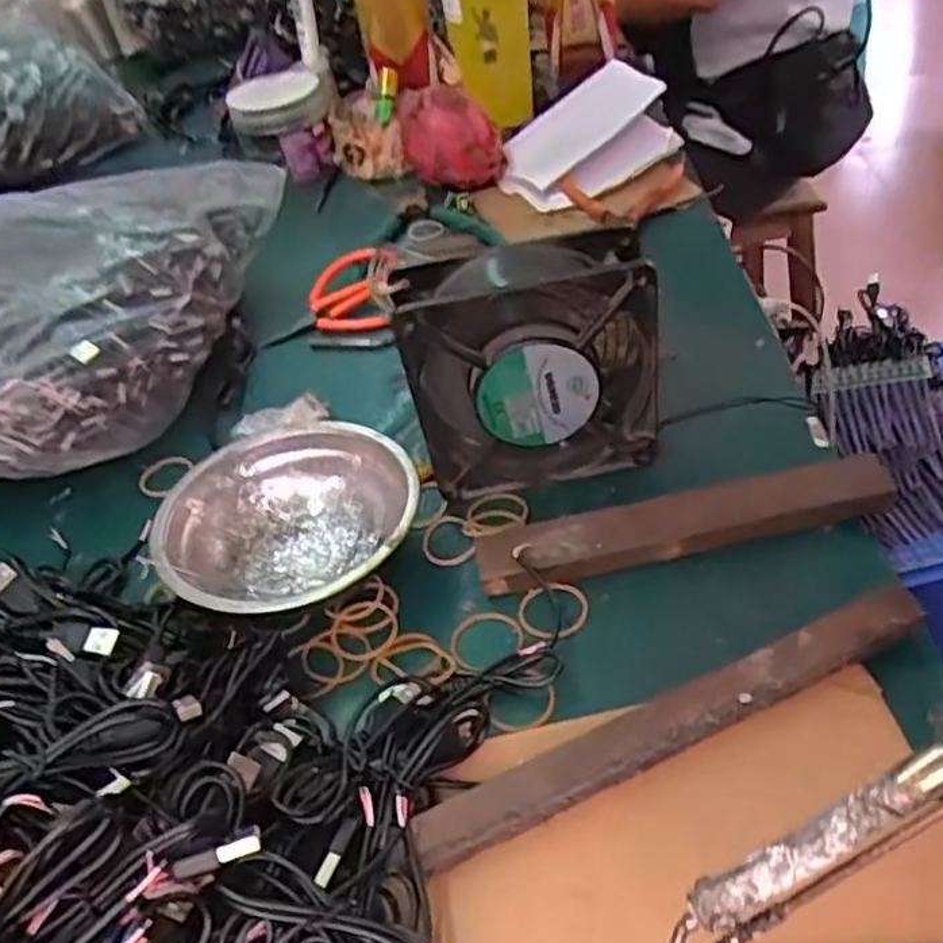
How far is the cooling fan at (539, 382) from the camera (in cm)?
40.9
